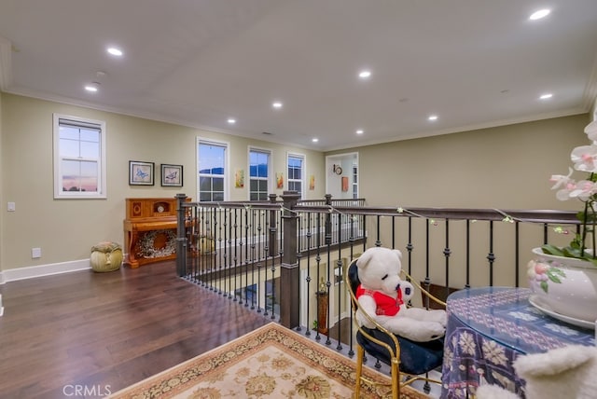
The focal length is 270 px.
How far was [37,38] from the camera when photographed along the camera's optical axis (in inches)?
101

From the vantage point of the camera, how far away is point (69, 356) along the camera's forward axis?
6.36 ft

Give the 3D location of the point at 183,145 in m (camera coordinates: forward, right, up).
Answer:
(5.31, -2.30, 1.07)

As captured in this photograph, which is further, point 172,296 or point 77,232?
point 77,232

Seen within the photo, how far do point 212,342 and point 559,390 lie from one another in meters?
2.13

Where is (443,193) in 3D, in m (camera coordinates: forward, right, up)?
(6.21, 3.39, 0.14)

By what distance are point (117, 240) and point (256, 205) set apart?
3270 millimetres

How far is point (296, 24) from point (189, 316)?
289 cm

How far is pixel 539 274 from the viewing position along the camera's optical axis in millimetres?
896

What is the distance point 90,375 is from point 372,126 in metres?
5.83

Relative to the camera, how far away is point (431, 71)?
3.29 metres

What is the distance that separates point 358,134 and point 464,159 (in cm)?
242

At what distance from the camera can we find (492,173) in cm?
554

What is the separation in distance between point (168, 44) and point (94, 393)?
9.70 ft

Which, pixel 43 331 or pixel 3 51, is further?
pixel 3 51

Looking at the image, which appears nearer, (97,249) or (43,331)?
(43,331)

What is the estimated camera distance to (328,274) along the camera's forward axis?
2029 millimetres

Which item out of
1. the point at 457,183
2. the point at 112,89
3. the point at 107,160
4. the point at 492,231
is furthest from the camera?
the point at 457,183

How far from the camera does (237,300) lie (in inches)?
114

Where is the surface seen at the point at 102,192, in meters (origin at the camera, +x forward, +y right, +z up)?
(4.39, -3.24, 0.12)

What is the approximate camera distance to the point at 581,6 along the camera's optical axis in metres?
2.17

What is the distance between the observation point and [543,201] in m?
5.00

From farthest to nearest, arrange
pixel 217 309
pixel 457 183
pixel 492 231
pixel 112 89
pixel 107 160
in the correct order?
1. pixel 457 183
2. pixel 107 160
3. pixel 112 89
4. pixel 217 309
5. pixel 492 231
